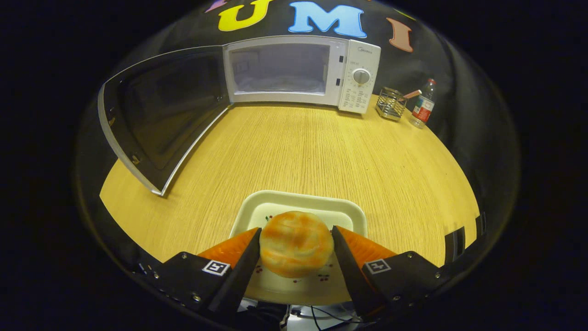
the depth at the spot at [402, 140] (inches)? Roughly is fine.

That's 12 inches.

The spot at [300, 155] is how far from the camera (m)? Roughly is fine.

I'd say 0.25 meters.

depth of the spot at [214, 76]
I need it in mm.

Its depth is about 263 millimeters.

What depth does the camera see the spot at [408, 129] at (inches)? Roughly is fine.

The spot at [408, 129] sits about 13 inches away.

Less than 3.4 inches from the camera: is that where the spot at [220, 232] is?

No

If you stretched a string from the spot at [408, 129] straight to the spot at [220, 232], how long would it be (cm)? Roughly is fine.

The distance is about 51 centimeters.

